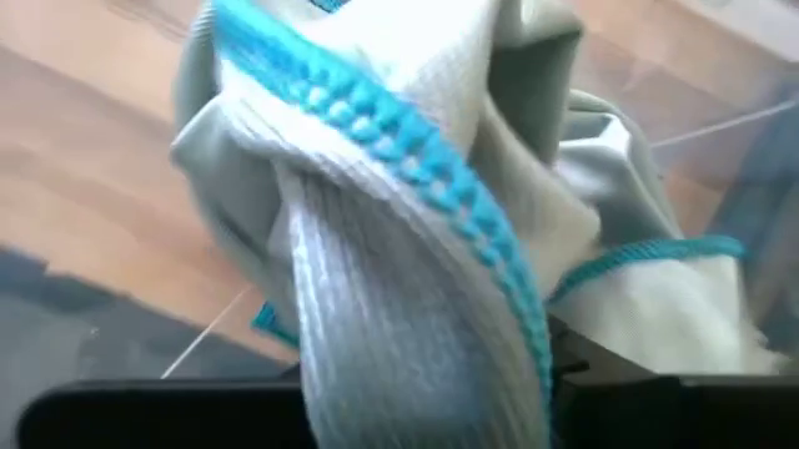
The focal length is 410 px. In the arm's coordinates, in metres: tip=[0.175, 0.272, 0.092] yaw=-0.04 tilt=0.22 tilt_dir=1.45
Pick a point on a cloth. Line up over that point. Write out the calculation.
Cloth: at (417, 182)
Going straight down, the gripper lands at: (447, 294)
Error right in the image ~ -0.010 m
Error up in the image ~ 0.033 m
Image right, in the arm's axes = (cos(yaw), sin(yaw)) = (cos(-0.04), sin(-0.04)) = (0.999, -0.040)
Image up, in the arm's axes = (-sin(yaw), cos(yaw)) = (0.040, 0.999)
Move = error right * image right + error up * image up = -0.010 * (0.999, -0.040) + 0.033 * (0.040, 0.999) = (-0.009, 0.033) m
Target = tip + move = (0.175, 0.272) + (-0.009, 0.033) = (0.166, 0.305) m
Length of the move = sqrt((-0.009)**2 + 0.033**2) = 0.034 m
Lined up before moving (within 0.02 m)? 0.034 >= 0.02, so no
